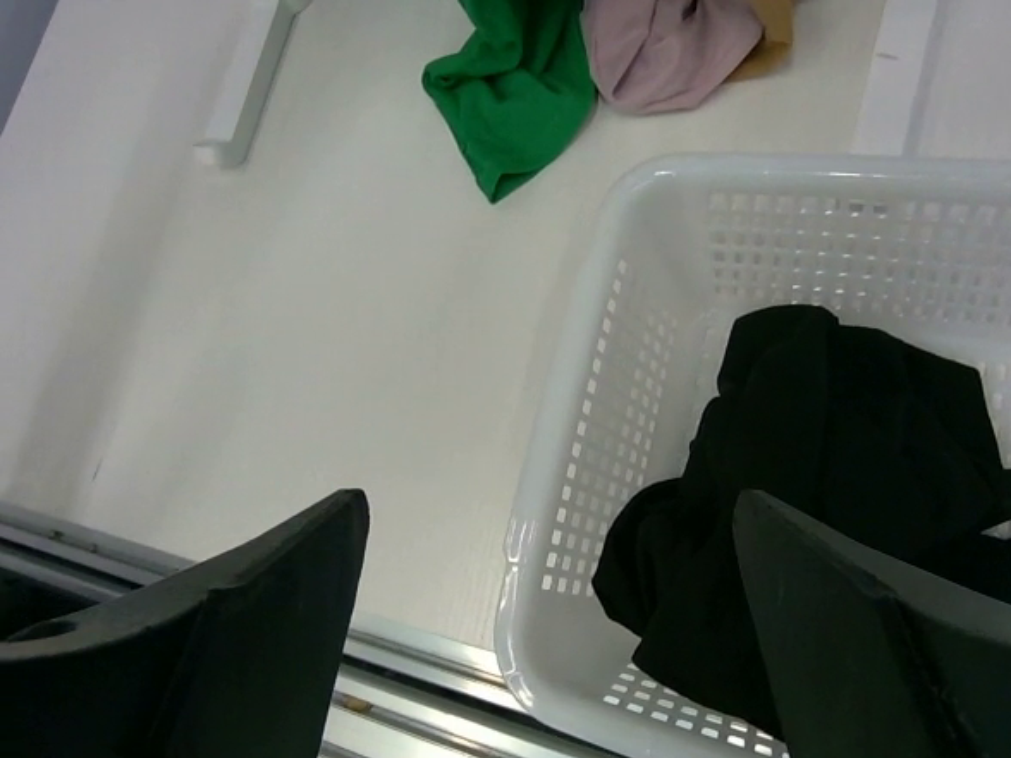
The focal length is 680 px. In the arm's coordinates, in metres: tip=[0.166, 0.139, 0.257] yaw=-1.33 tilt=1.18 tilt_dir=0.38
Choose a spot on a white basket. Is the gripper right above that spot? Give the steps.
White basket: at (968, 258)
Where the gripper would land: (670, 564)
Offset right in the picture ≈ 0.143 m
Offset up in the picture ≈ 0.134 m
Picture right, in the arm's axes = (cos(yaw), sin(yaw)) = (cos(-1.33), sin(-1.33)) = (0.238, -0.971)
Picture up, in the arm's axes = (-sin(yaw), cos(yaw)) = (0.971, 0.238)
Move = offset right × picture right + offset up × picture up = 0.143 × (0.238, -0.971) + 0.134 × (0.971, 0.238) = (0.164, -0.107) m
Target = tip + move = (0.166, 0.139) + (0.164, -0.107) = (0.330, 0.032) m
Distance to move = √(0.164² + (-0.107)²) = 0.196 m
Lined up (within 0.02 m)? 0.196 ≥ 0.02, so no
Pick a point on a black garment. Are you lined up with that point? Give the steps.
Black garment: at (862, 428)
Where the gripper would land: (670, 564)
Offset right in the picture ≈ 0.084 m
Offset up in the picture ≈ 0.050 m
Picture right, in the arm's axes = (cos(yaw), sin(yaw)) = (cos(-1.33), sin(-1.33)) = (0.238, -0.971)
Picture up, in the arm's axes = (-sin(yaw), cos(yaw)) = (0.971, 0.238)
Move = offset right × picture right + offset up × picture up = 0.084 × (0.238, -0.971) + 0.050 × (0.971, 0.238) = (0.069, -0.070) m
Target = tip + move = (0.166, 0.139) + (0.069, -0.070) = (0.235, 0.069) m
Distance to move = √(0.069² + (-0.070)²) = 0.098 m
Lined up (within 0.02 m)? 0.098 ≥ 0.02, so no
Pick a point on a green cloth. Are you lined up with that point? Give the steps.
Green cloth: at (513, 95)
Where the gripper would land: (670, 564)
Offset right in the picture ≈ -0.097 m
Offset up in the picture ≈ 0.321 m
Picture right, in the arm's axes = (cos(yaw), sin(yaw)) = (cos(-1.33), sin(-1.33)) = (0.238, -0.971)
Picture up, in the arm's axes = (-sin(yaw), cos(yaw)) = (0.971, 0.238)
Move = offset right × picture right + offset up × picture up = -0.097 × (0.238, -0.971) + 0.321 × (0.971, 0.238) = (0.289, 0.171) m
Target = tip + move = (0.166, 0.139) + (0.289, 0.171) = (0.455, 0.310) m
Distance to move = √(0.289² + 0.171²) = 0.336 m
Lined up (within 0.02 m)? 0.336 ≥ 0.02, so no
